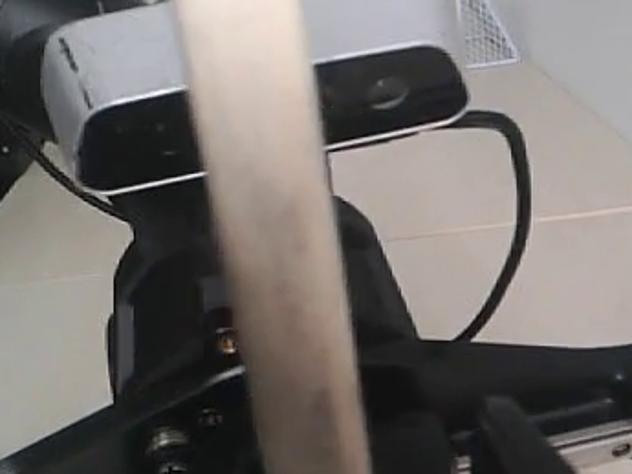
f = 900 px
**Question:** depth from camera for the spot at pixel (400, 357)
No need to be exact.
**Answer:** 171 millimetres

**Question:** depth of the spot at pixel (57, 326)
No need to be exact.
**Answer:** 764 millimetres

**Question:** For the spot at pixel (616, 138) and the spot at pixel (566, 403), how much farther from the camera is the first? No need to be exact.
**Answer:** 825 millimetres

